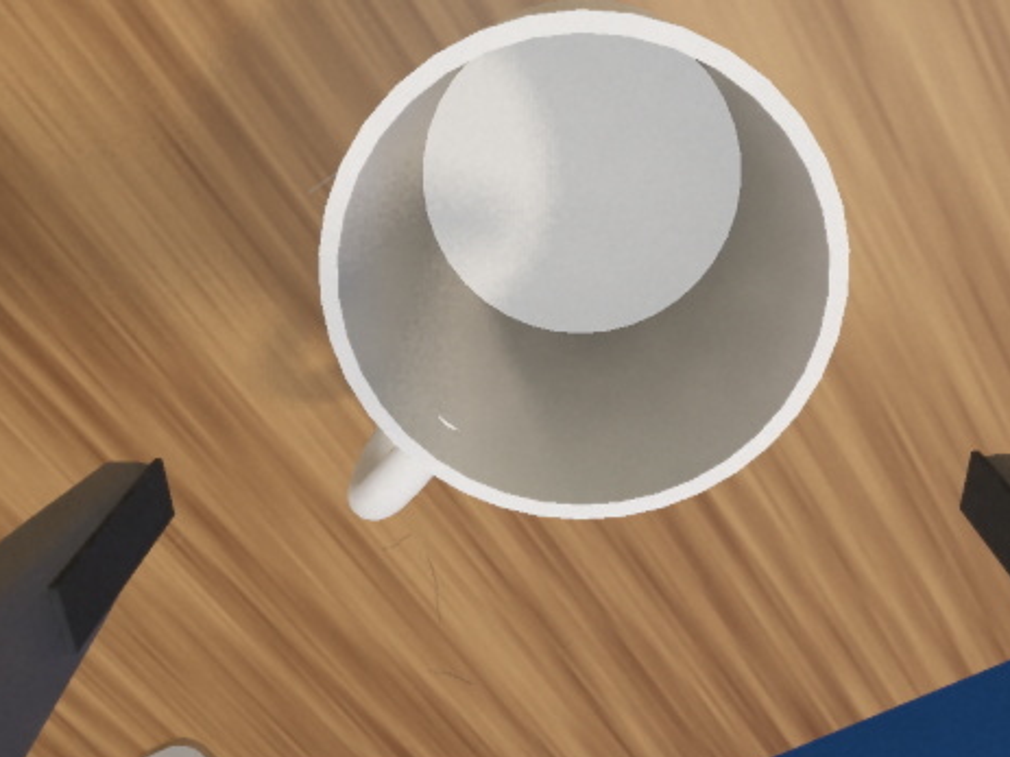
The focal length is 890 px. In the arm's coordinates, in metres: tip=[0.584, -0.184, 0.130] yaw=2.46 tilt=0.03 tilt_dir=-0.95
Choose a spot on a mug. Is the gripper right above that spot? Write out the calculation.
Mug: at (579, 267)
Spot straight below the gripper: (571, 229)
Gap right in the image ≈ 0.002 m
Gap up in the image ≈ -0.010 m
Image right, in the arm's axes = (cos(yaw), sin(yaw)) = (cos(2.46), sin(2.46)) = (-0.777, 0.630)
Image up, in the arm's axes = (-sin(yaw), cos(yaw)) = (-0.630, -0.777)
Move = gap right * image right + gap up * image up = 0.002 * (-0.777, 0.630) + (-0.010) * (-0.630, -0.777) = (0.005, 0.009) m
New position = tip + move = (0.584, -0.184) + (0.005, 0.009) = (0.589, -0.175) m
Distance to move = sqrt(0.005^2 + 0.009^2) = 0.010 m
Lined up (within 0.02 m)? 0.010 < 0.02, so yes
